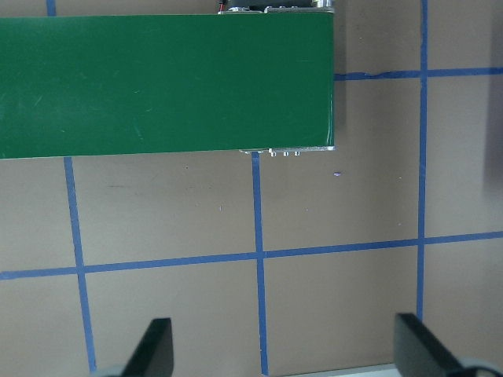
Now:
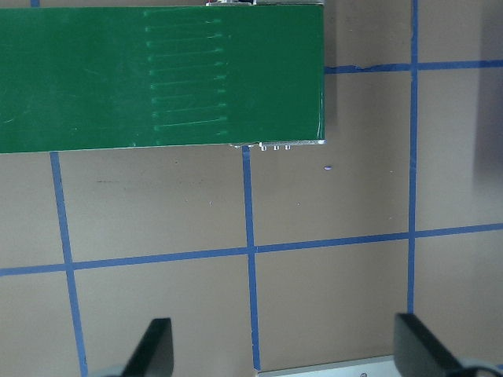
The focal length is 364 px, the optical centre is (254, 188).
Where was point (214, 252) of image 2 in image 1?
[224, 257]
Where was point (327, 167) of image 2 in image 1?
[336, 173]
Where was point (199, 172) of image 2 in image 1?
[209, 177]
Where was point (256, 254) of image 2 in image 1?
[265, 260]
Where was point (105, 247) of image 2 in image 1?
[116, 251]
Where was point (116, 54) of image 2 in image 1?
[130, 62]
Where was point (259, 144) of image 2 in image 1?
[269, 150]
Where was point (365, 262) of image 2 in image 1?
[374, 269]
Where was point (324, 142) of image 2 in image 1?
[333, 148]
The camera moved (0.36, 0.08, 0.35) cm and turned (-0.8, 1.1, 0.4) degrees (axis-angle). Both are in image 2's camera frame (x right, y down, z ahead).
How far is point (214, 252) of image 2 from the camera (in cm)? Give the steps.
Same point in image 1: (224, 257)
Lens distortion: small
Corrected for the turn = (224, 257) rotated by (0.8, -1.1, -0.4) degrees = (218, 252)
Shift in x = 218 - 214 = 4 px, too small to triangulate
Depth: about 50.6 cm
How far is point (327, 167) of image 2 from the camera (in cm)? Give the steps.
Same point in image 1: (336, 173)
Lens distortion: small
Corrected for the turn = (336, 173) rotated by (0.8, -1.1, -0.4) degrees = (329, 167)
Shift in x = 329 - 327 = 2 px, too small to triangulate
Depth: about 50.3 cm
